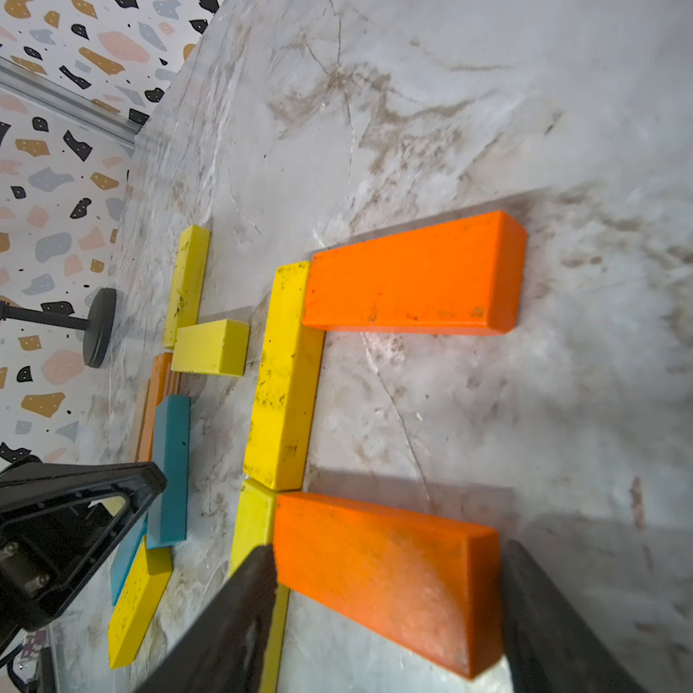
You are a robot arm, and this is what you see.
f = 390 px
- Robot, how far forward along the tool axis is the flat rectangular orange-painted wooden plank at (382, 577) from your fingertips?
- About 0.006m.
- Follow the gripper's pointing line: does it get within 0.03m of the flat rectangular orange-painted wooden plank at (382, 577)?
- Yep.
